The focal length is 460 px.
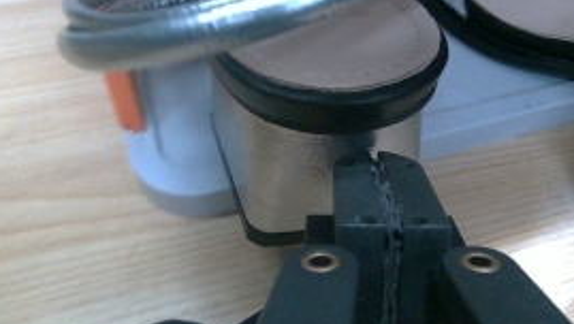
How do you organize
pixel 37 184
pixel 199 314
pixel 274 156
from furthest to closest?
pixel 37 184
pixel 199 314
pixel 274 156

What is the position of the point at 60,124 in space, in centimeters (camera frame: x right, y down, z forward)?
(-7.7, -1.2, 17.1)

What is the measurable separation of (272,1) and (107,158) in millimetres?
96

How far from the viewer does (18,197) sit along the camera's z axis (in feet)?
0.50

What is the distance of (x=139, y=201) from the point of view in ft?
0.50

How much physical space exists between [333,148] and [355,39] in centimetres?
2.4

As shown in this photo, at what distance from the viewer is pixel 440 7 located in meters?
0.18

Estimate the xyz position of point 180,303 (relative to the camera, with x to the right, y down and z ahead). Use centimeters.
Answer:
(-2.9, 3.9, 13.0)

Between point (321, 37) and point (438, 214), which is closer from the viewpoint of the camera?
point (438, 214)

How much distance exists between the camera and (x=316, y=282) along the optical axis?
7.0 centimetres

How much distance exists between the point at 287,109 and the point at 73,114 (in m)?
0.11

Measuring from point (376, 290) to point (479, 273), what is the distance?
19 mm

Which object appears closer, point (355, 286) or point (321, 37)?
point (355, 286)

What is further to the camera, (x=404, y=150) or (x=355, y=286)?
(x=404, y=150)

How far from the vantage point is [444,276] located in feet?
0.23

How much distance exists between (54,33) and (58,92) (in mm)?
34

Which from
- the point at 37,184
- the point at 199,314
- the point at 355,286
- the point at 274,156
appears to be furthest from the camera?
the point at 37,184

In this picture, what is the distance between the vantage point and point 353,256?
7.5 cm

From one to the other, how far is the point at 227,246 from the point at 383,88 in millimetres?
74

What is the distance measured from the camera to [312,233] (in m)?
0.09

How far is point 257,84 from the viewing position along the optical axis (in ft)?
0.30

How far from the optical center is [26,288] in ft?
0.44

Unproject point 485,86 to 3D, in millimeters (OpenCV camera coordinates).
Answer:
(74, -28, 168)
